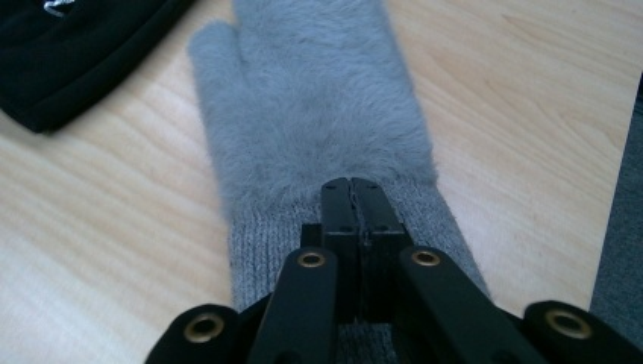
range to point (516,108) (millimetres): 169
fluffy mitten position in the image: (311,97)
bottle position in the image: no bottle visible
